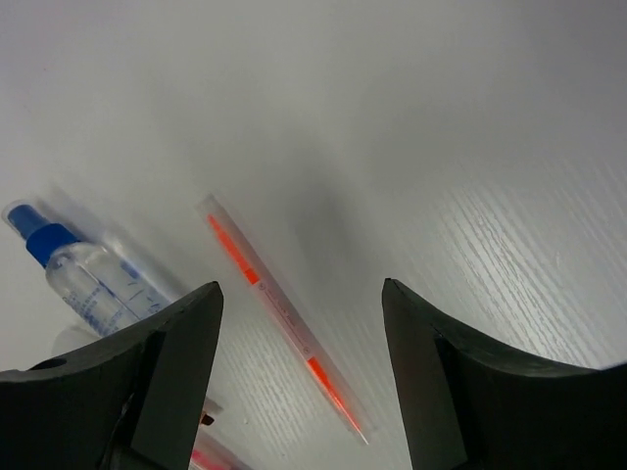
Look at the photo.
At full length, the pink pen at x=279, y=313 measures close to 15 cm.
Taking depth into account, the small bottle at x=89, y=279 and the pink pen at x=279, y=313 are 11 cm apart.
